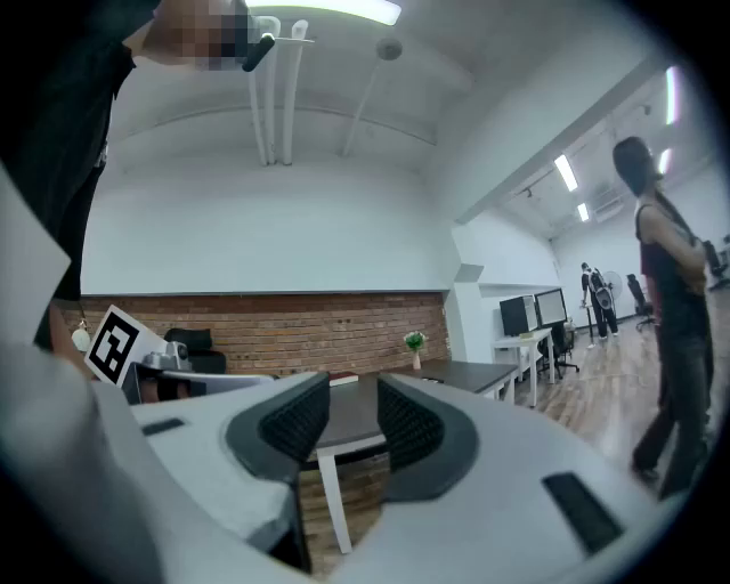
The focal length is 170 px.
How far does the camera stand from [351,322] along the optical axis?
4.587ft

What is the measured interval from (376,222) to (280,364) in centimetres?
146.4

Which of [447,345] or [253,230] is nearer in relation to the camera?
[253,230]

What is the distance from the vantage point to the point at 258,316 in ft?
3.884

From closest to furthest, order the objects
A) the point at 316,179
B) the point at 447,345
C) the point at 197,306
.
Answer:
the point at 197,306, the point at 316,179, the point at 447,345

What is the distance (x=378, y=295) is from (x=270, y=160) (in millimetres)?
1694

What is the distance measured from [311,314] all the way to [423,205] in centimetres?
175.3

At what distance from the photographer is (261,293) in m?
1.144

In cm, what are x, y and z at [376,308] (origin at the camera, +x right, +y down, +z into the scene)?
(16.7, 15.9, 149.9)

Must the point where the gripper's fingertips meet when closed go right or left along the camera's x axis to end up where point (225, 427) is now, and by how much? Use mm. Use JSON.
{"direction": "left", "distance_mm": 39}

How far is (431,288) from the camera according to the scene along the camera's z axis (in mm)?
1582

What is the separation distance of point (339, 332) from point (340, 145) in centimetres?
197.5

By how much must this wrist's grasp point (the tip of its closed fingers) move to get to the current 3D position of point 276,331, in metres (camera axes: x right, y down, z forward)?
(-0.598, 0.252, 1.094)

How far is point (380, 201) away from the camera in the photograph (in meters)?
1.662

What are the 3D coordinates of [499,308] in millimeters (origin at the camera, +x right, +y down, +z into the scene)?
(1965, 252, 2007)

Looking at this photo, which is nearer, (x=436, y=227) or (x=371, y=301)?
(x=371, y=301)

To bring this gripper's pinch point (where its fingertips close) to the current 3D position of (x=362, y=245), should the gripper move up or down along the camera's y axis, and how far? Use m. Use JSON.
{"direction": "up", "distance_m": 0.437}

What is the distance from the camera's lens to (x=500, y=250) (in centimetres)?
222.2

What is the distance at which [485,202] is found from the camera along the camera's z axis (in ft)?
4.434

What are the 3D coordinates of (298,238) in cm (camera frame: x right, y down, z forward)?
(-46.8, -40.5, 128.7)

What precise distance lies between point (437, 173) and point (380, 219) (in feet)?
3.483

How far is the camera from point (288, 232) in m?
1.275

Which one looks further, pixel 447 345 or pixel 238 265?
pixel 447 345

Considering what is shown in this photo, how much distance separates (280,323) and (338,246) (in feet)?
2.471

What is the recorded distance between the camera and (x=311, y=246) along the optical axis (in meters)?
1.307

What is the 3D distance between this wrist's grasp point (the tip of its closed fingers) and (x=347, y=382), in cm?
114.5

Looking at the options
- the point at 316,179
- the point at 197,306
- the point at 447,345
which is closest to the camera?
the point at 197,306
